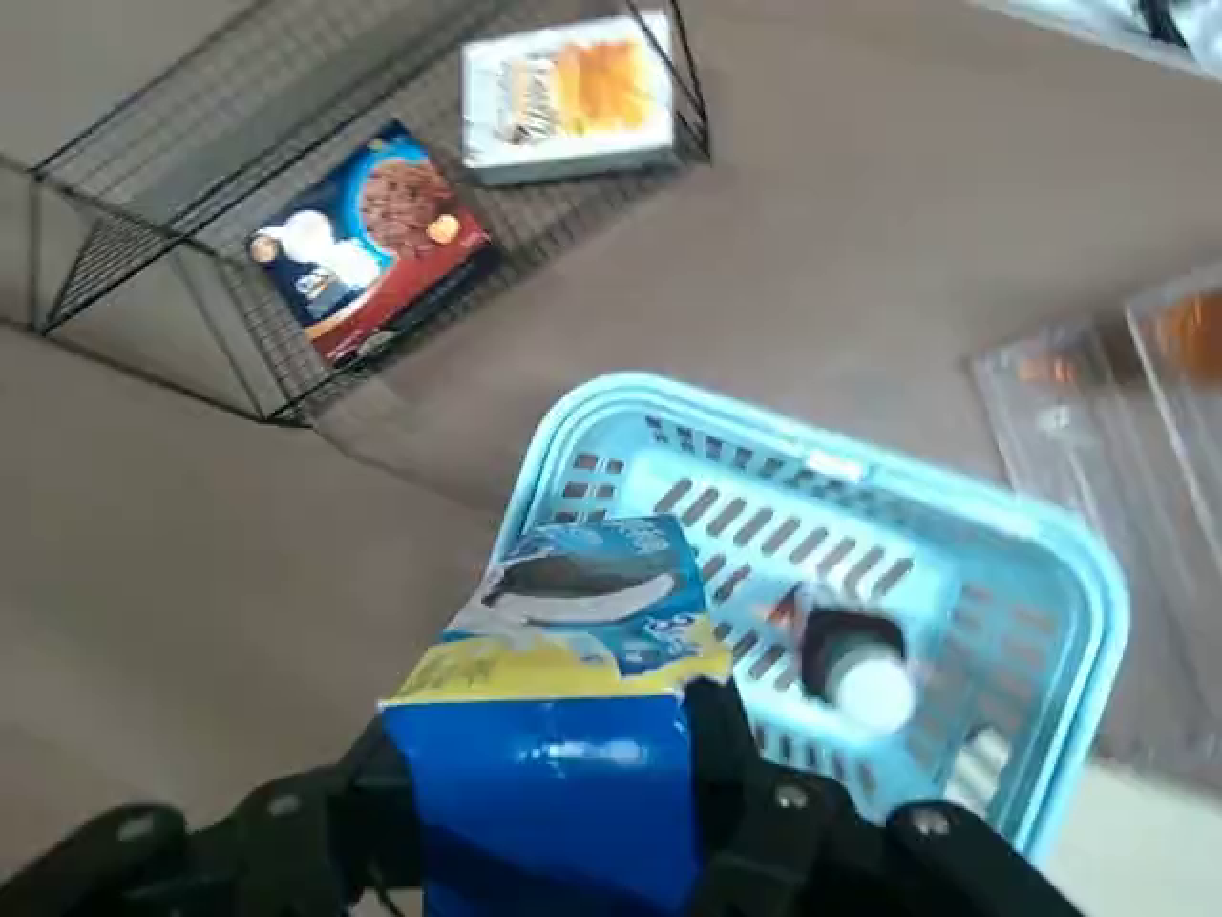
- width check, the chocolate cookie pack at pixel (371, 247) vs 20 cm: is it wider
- no
